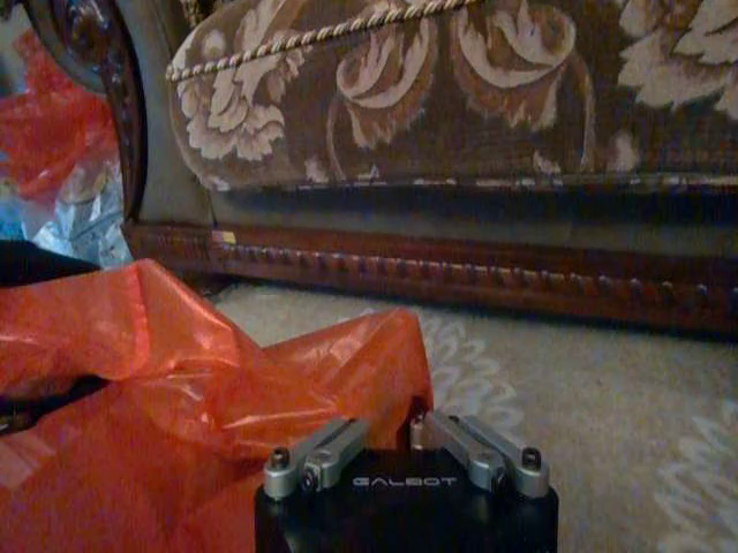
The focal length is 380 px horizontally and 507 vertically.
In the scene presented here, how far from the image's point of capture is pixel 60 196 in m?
0.88

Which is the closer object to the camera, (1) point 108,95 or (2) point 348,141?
(2) point 348,141

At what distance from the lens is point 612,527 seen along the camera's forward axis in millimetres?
466

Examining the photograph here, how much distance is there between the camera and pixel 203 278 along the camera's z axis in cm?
91.1

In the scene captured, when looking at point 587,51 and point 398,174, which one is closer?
point 587,51

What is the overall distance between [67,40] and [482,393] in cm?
88.9

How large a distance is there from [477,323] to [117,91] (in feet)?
2.52

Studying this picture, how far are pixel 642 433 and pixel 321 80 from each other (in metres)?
0.59

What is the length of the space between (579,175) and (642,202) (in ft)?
0.48

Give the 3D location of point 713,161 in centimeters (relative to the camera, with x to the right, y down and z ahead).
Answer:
(35.6, -9.6, 39.4)

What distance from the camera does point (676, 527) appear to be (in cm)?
45.6

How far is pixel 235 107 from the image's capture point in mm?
564

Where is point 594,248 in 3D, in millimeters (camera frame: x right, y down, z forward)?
(332, -41, 565)

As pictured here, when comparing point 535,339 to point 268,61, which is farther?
point 535,339

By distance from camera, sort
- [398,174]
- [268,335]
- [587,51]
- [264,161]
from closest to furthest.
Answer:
[587,51], [398,174], [264,161], [268,335]

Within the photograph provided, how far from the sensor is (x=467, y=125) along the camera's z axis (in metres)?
0.46

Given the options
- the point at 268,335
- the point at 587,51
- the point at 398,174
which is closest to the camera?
the point at 587,51

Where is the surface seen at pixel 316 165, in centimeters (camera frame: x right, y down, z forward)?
(-8.4, -13.1, 55.3)

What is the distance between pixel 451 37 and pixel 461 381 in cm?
40.9

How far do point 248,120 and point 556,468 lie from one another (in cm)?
58.4

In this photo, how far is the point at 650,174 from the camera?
1.363 ft

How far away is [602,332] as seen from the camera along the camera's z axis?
2.227ft

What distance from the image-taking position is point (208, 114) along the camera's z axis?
22.99 inches
